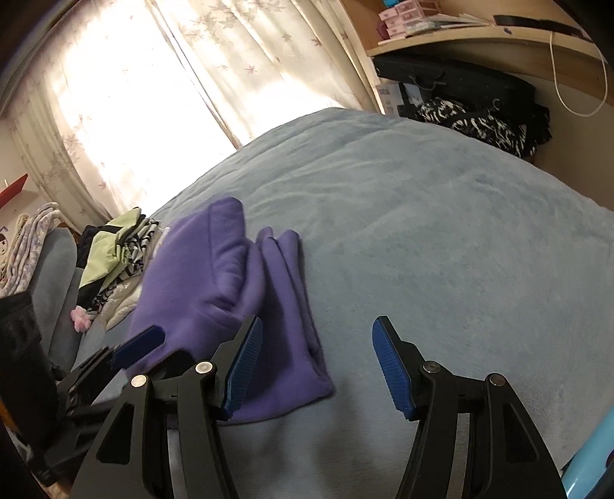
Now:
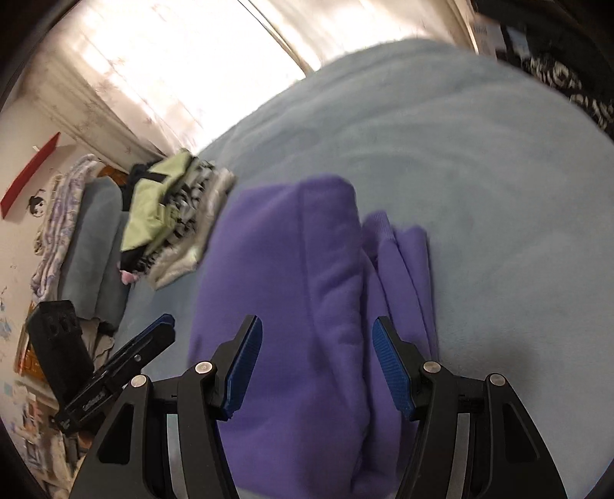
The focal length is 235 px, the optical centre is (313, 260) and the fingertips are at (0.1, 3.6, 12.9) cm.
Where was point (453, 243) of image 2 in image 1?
[317, 237]
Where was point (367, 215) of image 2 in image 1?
[259, 231]
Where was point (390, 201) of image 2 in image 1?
[279, 225]
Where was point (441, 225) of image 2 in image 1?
[310, 229]
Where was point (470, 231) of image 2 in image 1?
[330, 226]
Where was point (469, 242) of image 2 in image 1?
[330, 233]
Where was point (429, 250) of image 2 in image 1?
[301, 245]
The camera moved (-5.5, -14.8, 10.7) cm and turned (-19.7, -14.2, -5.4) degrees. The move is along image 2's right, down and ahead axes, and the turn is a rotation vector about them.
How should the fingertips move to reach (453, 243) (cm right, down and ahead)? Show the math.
In image 1: (317, 237)
Lens distortion: large, but it has little effect on this depth
With the camera's turn undone = (317, 237) rotated by (19.7, 14.2, 5.4) degrees = (388, 149)
Parallax in y = 149 − 243 = -94 px
Pixels from centre = 149 − 260 = -111 px
Depth = (focal length × move down − pixels from centre × move ahead) ÷ parallax = (235 × (-14.8) − (-111) × 10.7) ÷ (-94) = (-3478 − (-1187.7)) ÷ (-94) = -2290.3 ÷ (-94) = 24.4 cm
Right of the camera ≈ 16.7 cm
Down from the camera ≈ -1.9 cm
From the fingertips = (right, down, depth) − fingertips = (16.7, -1.9, 24.4) − (0.1, 3.6, 12.9) = (16.6, -5.5, 11.5) cm
Is that point where the fingertips would close? no
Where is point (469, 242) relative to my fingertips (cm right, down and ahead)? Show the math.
In image 1: (330, 233)
Lens distortion: large, but it has little effect on this depth
With the camera's turn undone = (330, 233) rotated by (19.7, 14.2, 5.4) degrees = (404, 145)
Parallax in y = 145 − 242 = -97 px
Pixels from centre = 145 − 260 = -115 px
Depth = (focal length × move down − pixels from centre × move ahead) ÷ parallax = (235 × (-14.8) − (-115) × 10.7) ÷ (-97) = (-3478 − (-1230.5)) ÷ (-97) = -2247.5 ÷ (-97) = 23.2 cm
Right of the camera ≈ 18.5 cm
Down from the camera ≈ -2.1 cm
From the fingertips = (right, down, depth) − fingertips = (18.5, -2.1, 23.2) − (0.1, 3.6, 12.9) = (18.4, -5.7, 10.3) cm
Is that point where the fingertips would close? no
